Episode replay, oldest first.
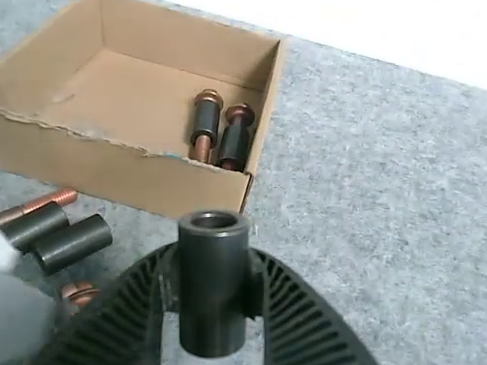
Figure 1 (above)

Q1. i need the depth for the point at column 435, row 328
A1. around 23.2 cm

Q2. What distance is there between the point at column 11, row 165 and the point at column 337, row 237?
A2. around 19.1 cm

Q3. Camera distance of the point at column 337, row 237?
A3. around 26.3 cm

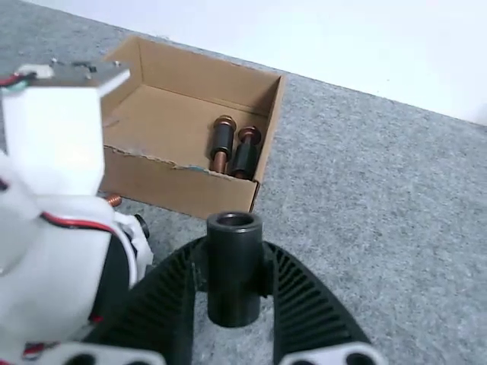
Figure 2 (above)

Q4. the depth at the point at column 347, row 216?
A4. around 27.6 cm

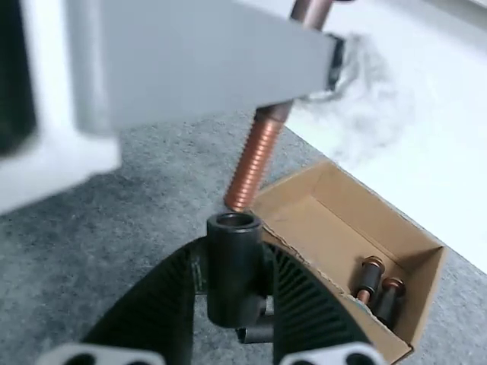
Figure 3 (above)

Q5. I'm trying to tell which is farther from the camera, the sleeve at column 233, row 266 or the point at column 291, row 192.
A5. the point at column 291, row 192

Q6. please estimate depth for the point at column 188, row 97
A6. around 6.0 cm

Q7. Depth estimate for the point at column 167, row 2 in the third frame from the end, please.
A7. around 44.5 cm

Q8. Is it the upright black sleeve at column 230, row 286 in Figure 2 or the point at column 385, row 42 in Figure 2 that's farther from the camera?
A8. the point at column 385, row 42 in Figure 2

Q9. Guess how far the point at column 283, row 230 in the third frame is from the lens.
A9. around 33.3 cm

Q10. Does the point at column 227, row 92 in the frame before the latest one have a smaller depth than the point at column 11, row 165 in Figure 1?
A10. no

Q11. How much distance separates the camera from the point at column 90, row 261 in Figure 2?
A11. around 11.5 cm

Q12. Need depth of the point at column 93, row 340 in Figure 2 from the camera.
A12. around 7.3 cm

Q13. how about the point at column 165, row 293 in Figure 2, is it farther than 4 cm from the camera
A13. yes

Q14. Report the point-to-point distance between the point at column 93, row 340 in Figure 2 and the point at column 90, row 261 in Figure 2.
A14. around 4.8 cm

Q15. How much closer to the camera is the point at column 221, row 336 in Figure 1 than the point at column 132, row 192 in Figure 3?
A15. 18.0 cm

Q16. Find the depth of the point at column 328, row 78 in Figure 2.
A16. around 43.9 cm

